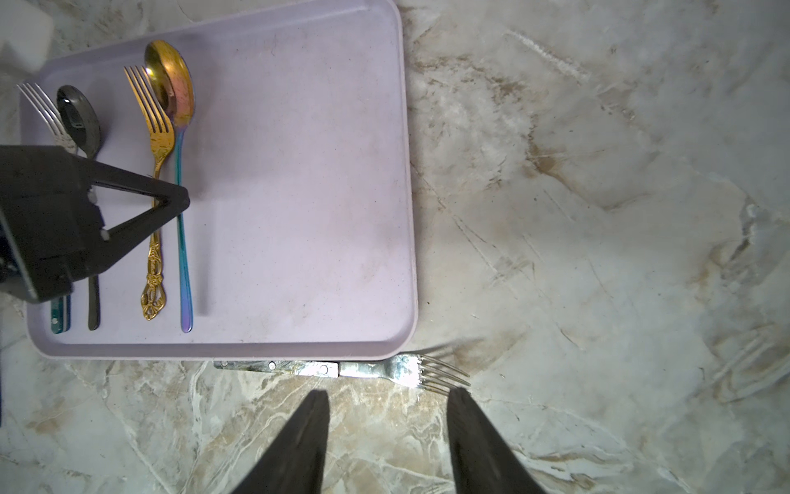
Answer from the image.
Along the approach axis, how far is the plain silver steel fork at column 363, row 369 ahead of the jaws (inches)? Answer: approx. 3.8 inches
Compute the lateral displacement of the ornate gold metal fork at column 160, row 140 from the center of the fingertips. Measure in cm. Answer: 21.0 centimetres to the left
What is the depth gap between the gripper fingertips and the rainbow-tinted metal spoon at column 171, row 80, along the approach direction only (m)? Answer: approx. 0.175 metres
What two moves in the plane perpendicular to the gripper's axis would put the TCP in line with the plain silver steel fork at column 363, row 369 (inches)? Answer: 0.9 inches to the left and 3.8 inches down
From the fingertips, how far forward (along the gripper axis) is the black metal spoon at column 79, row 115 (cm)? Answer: approx. 20.5 centimetres
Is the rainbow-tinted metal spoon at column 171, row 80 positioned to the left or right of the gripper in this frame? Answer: left
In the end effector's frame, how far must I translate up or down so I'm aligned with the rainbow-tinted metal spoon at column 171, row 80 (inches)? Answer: 3.9 inches up
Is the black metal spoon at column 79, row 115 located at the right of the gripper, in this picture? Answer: nope
